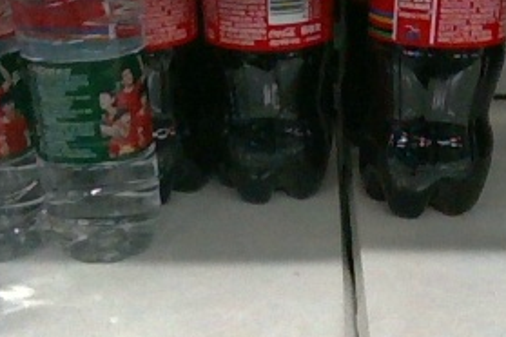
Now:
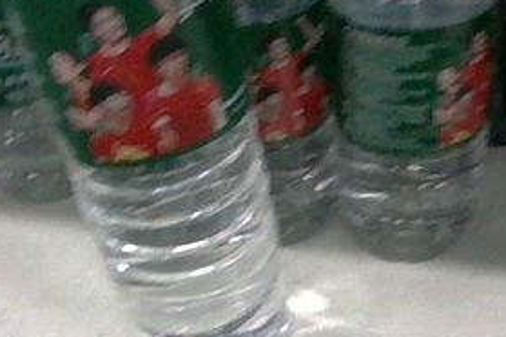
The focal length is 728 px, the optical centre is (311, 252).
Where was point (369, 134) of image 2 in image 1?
[55, 149]
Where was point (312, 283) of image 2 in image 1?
[23, 281]
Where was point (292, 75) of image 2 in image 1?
out of view
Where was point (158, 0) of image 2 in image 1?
out of view
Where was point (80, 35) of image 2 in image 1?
out of view
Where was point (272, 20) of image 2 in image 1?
out of view
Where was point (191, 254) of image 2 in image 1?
out of view
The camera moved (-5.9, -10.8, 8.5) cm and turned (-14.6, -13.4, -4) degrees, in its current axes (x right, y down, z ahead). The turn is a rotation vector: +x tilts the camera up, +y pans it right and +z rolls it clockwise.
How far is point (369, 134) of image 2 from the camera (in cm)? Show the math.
Same point in image 1: (55, 149)
Lens distortion: small
Corrected for the turn = (55, 149) rotated by (14.6, 13.4, 4) degrees = (238, -54)
Parallax in y = -54 - 134 = -188 px
Pixels from centre = -54 - 252 = -306 px
Depth = (focal length × move down - pixels from centre × move ahead) / parallax = (728 × (-10.8) - (-306) × 8.5) / (-188) = (-7862.4 - (-2601)) / (-188) = -5261.4 / (-188) = 28.0 cm
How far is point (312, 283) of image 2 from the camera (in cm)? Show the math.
Same point in image 1: (23, 281)
Lens distortion: small
Corrected for the turn = (23, 281) rotated by (14.6, 13.4, 4) degrees = (207, 82)
Parallax in y = 82 - 283 = -201 px
Pixels from centre = 82 - 252 = -170 px
Depth = (focal length × move down - pixels from centre × move ahead) / parallax = (728 × (-10.8) - (-170) × 8.5) / (-201) = (-7862.4 - (-1445)) / (-201) = -6417.4 / (-201) = 31.9 cm
